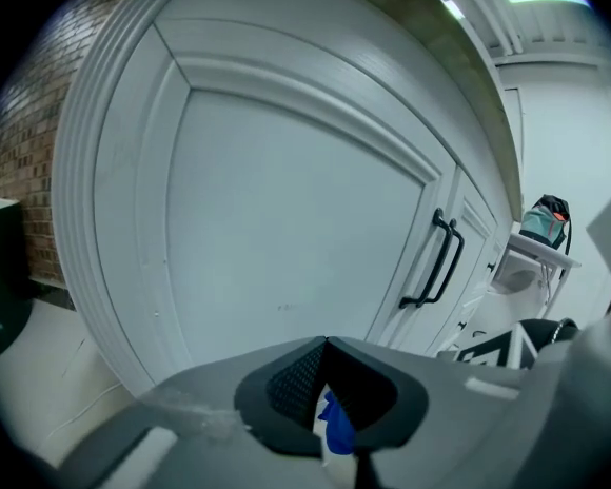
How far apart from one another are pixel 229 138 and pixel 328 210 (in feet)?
0.23

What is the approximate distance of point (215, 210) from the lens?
8.0 centimetres

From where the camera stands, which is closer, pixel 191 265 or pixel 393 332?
pixel 191 265

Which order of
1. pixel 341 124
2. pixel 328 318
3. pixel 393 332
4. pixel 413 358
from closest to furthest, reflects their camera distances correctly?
pixel 413 358 < pixel 341 124 < pixel 328 318 < pixel 393 332

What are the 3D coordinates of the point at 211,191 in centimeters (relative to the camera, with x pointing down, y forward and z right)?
(-2.8, 7.6, -4.9)

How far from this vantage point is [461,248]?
5.23 inches

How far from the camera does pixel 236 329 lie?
10.6 centimetres

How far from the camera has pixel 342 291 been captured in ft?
0.42

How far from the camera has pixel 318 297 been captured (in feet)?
0.40

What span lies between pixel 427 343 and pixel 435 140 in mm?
404

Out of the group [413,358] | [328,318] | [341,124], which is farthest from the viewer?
[328,318]

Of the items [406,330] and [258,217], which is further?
[406,330]

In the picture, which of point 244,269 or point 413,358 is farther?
point 244,269

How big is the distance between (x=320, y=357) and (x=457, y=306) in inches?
15.76

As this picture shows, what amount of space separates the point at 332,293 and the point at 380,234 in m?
0.06

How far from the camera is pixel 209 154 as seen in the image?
0.07 m

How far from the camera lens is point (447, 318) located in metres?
0.27

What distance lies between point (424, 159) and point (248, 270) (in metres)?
0.16

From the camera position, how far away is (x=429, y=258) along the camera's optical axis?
154 millimetres

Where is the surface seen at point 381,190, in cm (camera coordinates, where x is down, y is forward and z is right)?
(-4.2, 10.9, 5.6)

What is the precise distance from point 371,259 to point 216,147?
0.13 m

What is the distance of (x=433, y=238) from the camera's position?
14.5cm

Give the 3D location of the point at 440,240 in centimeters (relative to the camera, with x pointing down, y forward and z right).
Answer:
(-0.7, 15.1, 15.9)
